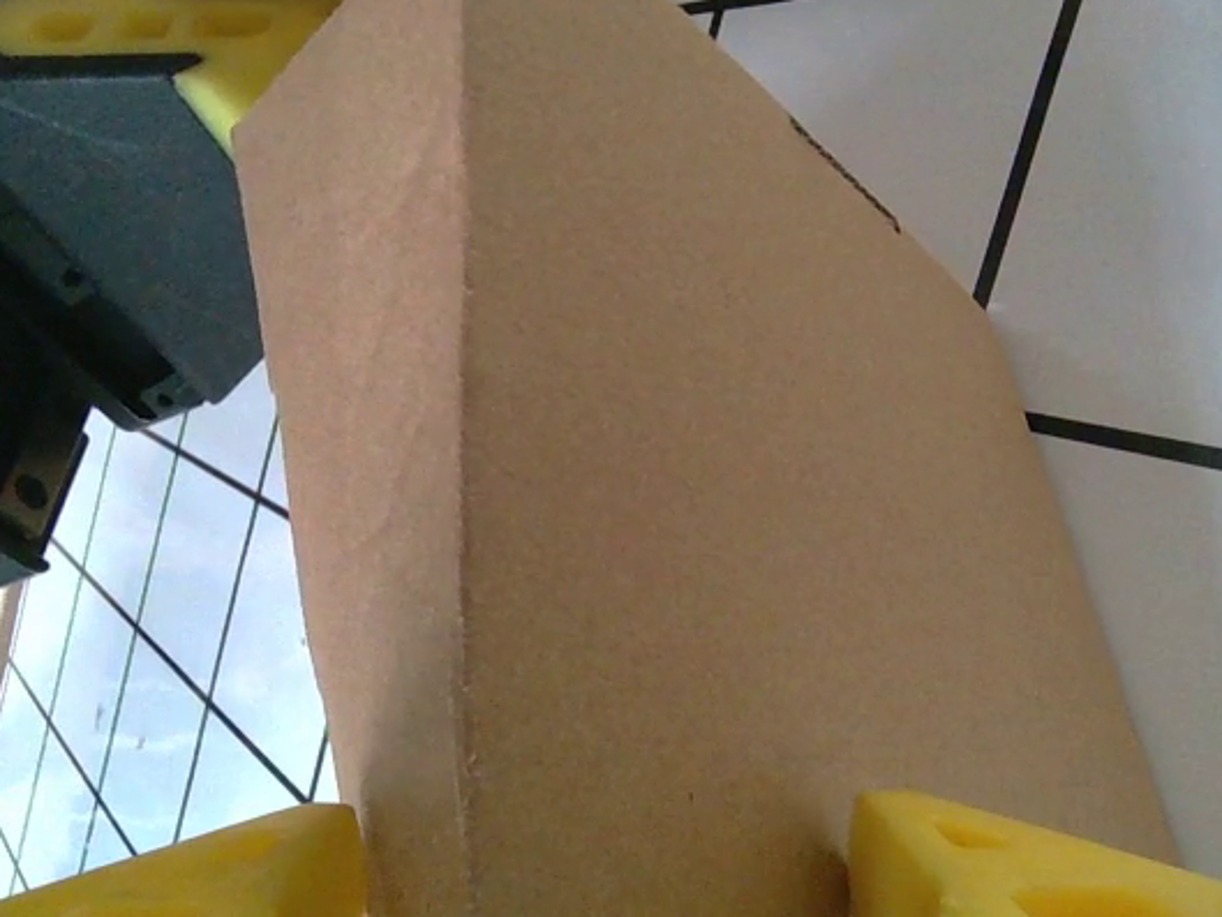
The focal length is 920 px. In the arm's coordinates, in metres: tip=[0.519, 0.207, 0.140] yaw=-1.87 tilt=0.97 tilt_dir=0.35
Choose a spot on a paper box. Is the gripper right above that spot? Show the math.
Paper box: pixel (652, 523)
Going straight down, the gripper lands at: (601, 843)
Error right in the image ≈ 0.016 m
Error up in the image ≈ 0.029 m
Image right, in the arm's axes = (cos(yaw), sin(yaw)) = (cos(-1.87), sin(-1.87)) = (-0.295, -0.956)
Image up, in the arm's axes = (-sin(yaw), cos(yaw)) = (0.956, -0.295)
Move = error right × image right + error up × image up = 0.016 × (-0.295, -0.956) + 0.029 × (0.956, -0.295) = (0.023, -0.024) m
Goal = tip + move = (0.519, 0.207) + (0.023, -0.024) = (0.542, 0.183) m
Distance to move = √(0.023² + (-0.024)²) = 0.033 m
Lined up (within 0.02 m)? 0.033 ≥ 0.02, so no
